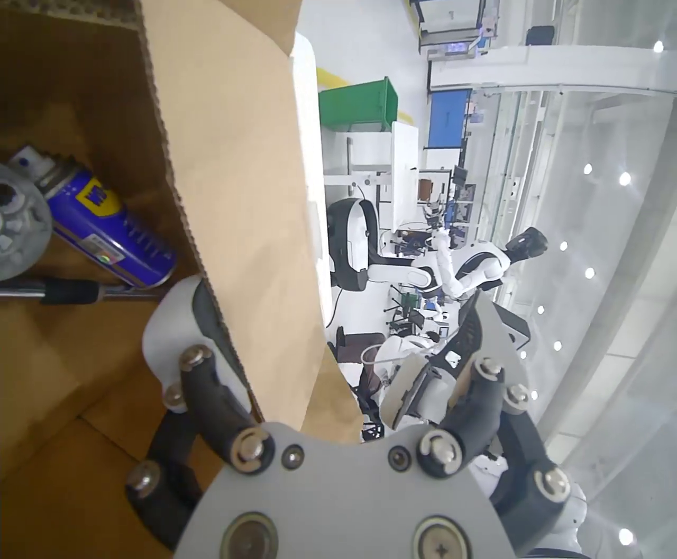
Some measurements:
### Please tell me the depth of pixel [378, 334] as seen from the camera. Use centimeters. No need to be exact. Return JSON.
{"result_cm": 244}

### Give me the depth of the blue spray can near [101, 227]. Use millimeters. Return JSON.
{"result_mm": 157}

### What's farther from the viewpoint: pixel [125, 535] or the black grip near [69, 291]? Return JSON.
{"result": "black grip near [69, 291]"}

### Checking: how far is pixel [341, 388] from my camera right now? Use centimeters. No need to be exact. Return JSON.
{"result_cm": 27}

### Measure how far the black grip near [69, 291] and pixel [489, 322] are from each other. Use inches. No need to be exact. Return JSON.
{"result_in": 10}

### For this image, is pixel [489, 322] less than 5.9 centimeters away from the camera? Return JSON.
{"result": false}

